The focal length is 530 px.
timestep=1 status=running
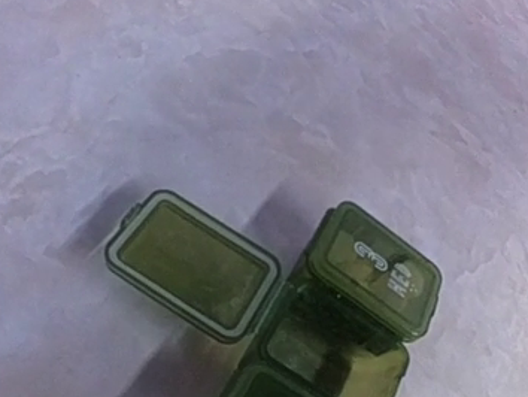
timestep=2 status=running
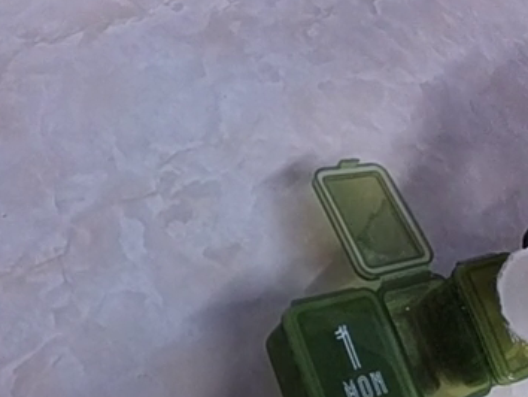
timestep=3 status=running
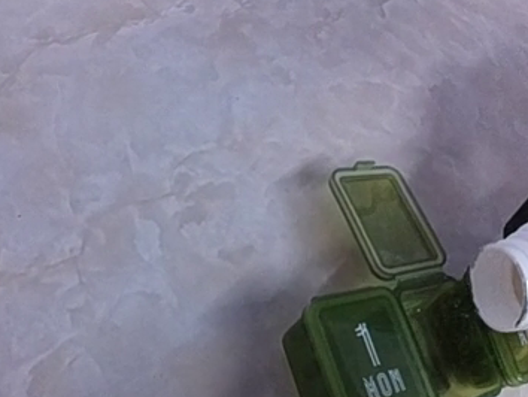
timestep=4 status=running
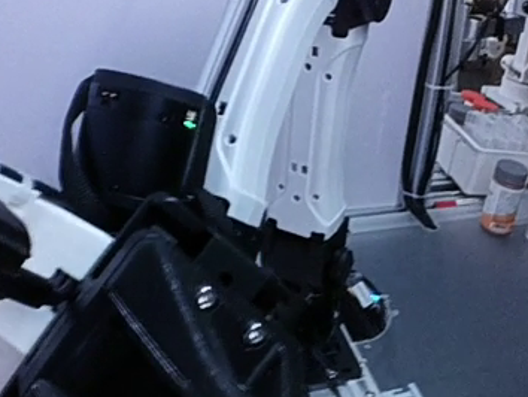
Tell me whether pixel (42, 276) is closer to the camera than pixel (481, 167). Yes
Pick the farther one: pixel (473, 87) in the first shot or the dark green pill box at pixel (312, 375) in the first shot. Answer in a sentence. Comparing pixel (473, 87) in the first shot with the dark green pill box at pixel (312, 375) in the first shot, the object at greater depth is pixel (473, 87) in the first shot.
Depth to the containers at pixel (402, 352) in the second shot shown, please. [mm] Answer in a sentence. The depth of the containers at pixel (402, 352) in the second shot shown is 129 millimetres.
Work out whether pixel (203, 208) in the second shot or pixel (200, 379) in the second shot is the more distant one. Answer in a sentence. Between pixel (203, 208) in the second shot and pixel (200, 379) in the second shot, the more distant from the lens is pixel (203, 208) in the second shot.
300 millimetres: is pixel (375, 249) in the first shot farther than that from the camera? No
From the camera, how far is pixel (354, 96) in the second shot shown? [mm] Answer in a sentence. The range from the camera to pixel (354, 96) in the second shot shown is 217 millimetres.
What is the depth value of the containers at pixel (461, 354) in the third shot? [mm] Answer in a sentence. The scene depth at the containers at pixel (461, 354) in the third shot is 137 millimetres.
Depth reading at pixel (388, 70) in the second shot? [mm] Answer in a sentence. From where the picture was taken, pixel (388, 70) in the second shot is about 235 millimetres away.
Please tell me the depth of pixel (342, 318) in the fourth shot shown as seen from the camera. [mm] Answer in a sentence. From where the picture was taken, pixel (342, 318) in the fourth shot shown is about 595 millimetres away.
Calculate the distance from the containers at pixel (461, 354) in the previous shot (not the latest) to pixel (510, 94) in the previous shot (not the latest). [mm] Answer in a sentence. Going straight from the containers at pixel (461, 354) in the previous shot (not the latest) to pixel (510, 94) in the previous shot (not the latest) covers 184 millimetres.
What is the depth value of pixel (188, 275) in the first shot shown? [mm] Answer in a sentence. Pixel (188, 275) in the first shot shown is at a depth of 132 millimetres.
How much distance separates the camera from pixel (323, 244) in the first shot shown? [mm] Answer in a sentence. From the look of it, pixel (323, 244) in the first shot shown is 140 millimetres from the camera.
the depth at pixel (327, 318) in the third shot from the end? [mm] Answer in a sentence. The camera's distance to pixel (327, 318) in the third shot from the end comes out to 128 millimetres.
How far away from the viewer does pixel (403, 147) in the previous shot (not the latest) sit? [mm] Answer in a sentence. Seen from the camera, pixel (403, 147) in the previous shot (not the latest) lies at a depth of 210 millimetres.
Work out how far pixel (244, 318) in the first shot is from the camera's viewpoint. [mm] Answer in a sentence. The camera is separated from pixel (244, 318) in the first shot by 131 millimetres.
